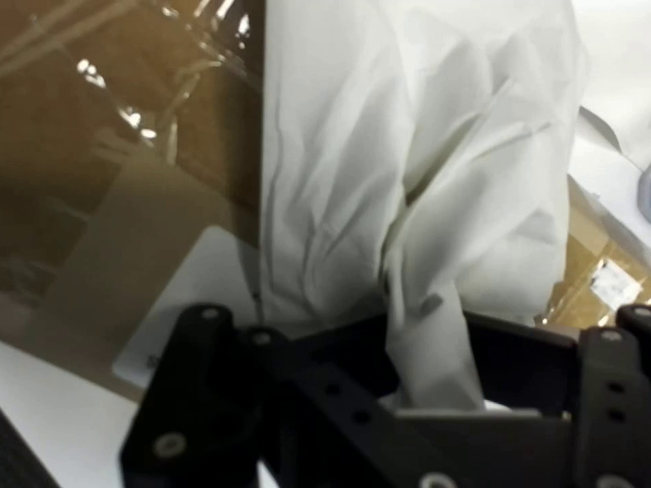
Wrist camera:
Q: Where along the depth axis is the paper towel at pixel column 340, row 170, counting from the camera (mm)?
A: 126 mm
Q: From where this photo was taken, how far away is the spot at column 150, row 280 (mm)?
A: 131 mm
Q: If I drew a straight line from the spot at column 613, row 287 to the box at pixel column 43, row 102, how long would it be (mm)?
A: 172 mm
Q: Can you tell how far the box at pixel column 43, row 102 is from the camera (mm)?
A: 116 mm
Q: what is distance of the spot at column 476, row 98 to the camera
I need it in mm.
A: 129 mm
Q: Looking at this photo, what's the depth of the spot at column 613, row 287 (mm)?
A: 162 mm
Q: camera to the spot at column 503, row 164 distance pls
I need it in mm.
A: 128 mm
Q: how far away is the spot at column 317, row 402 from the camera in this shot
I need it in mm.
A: 86 mm
